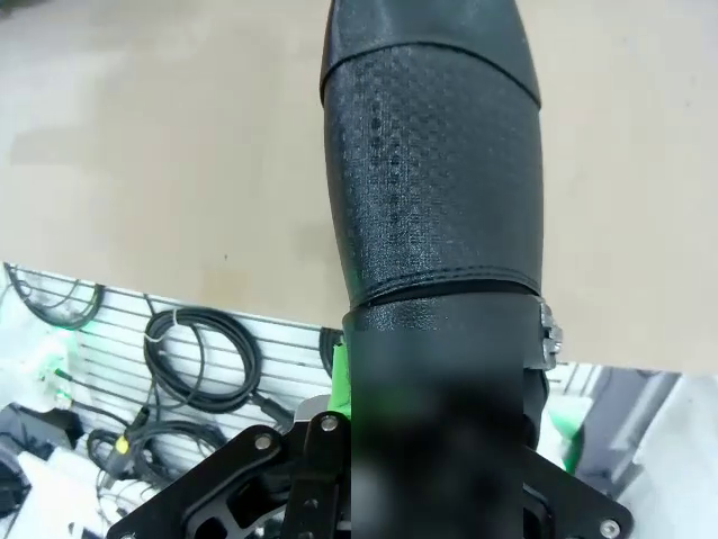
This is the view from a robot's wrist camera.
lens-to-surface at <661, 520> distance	114.0 centimeters.
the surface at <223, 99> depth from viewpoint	28.7 centimeters.
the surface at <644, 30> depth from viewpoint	23.1 centimeters.
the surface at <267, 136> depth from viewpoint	29.6 centimeters.
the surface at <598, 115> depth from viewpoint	26.5 centimeters.
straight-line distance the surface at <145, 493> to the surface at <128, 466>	11.3 centimeters.
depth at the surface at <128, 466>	62.4 centimeters.
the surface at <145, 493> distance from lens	68.3 centimeters.
